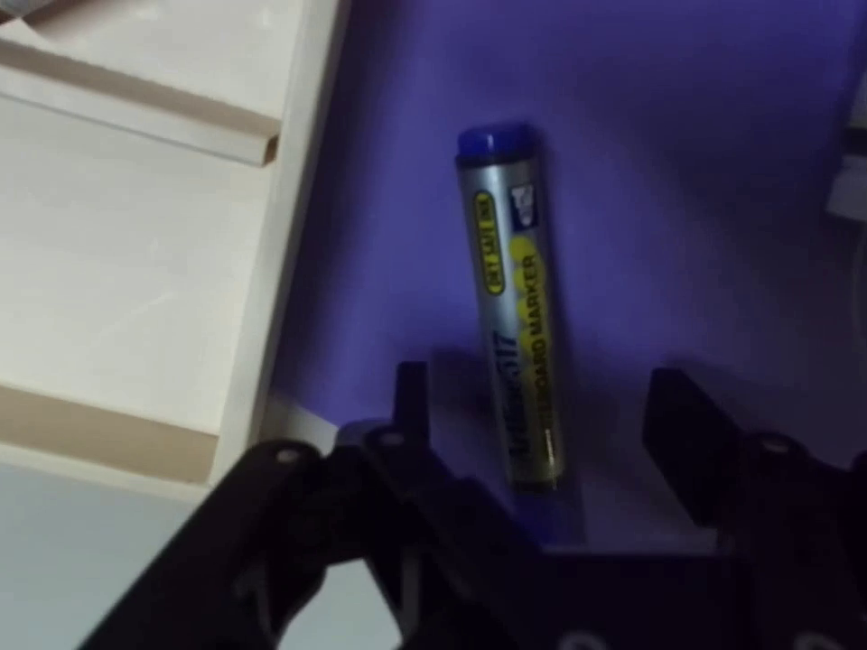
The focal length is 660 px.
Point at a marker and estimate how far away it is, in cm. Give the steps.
Location: (514, 290)
Opposite edges: (496, 125), (528, 489)
Size in pixels = √((528 - 496)² + (489 - 125)²) = 365 px
True size ≈ 9.2 cm
Depth = focal length × true size / size in pixels = 660 × 9.2 / 365 = 16.6 cm
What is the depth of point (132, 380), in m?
0.180
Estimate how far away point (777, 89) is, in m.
0.155
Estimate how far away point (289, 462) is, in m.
0.113
